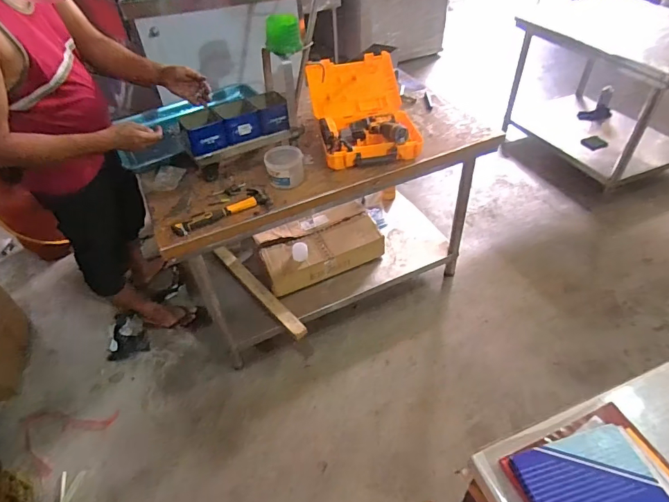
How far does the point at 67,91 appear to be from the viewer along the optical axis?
1.119 metres

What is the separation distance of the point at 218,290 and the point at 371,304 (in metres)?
0.687

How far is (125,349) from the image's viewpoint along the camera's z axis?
5.717ft

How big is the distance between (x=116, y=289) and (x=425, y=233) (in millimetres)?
1362

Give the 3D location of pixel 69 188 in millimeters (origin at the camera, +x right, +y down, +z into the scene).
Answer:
(-779, -182, 1235)

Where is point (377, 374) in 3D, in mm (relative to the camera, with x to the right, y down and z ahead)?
(167, 476, 1622)

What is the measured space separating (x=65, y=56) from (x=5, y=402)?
136.2 centimetres

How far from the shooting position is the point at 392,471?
1.400 m

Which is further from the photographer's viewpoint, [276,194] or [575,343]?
[575,343]

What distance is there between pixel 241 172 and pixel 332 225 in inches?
23.35

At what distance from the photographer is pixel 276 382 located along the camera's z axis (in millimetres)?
1602

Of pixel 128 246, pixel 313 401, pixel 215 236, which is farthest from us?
pixel 128 246

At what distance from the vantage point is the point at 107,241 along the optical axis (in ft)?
5.242

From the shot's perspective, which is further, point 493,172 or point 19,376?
point 493,172

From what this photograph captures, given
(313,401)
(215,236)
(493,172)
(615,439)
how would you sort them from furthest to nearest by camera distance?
(493,172) → (313,401) → (215,236) → (615,439)

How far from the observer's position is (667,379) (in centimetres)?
69.3

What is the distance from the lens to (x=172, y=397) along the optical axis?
5.278 ft

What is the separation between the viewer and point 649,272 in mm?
1770

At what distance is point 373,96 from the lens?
4.896 feet

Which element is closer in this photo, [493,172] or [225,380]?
[225,380]

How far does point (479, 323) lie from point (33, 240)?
7.155 ft

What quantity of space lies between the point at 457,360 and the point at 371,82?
110.7 cm

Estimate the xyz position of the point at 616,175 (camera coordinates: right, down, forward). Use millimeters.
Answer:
(1376, -367, 2045)
